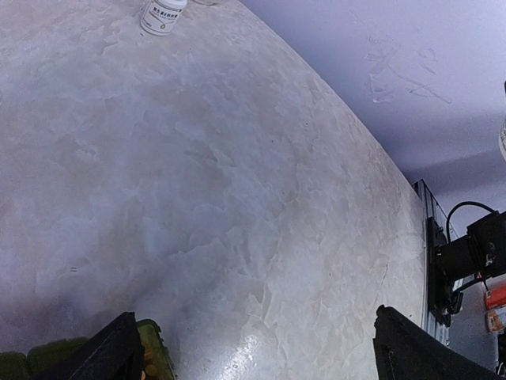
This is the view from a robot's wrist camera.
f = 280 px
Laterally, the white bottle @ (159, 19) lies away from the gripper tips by nine centimetres to the left.
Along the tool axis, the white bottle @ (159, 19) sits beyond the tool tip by twenty centimetres.
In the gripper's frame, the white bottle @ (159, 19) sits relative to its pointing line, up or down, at thirteen centimetres up.
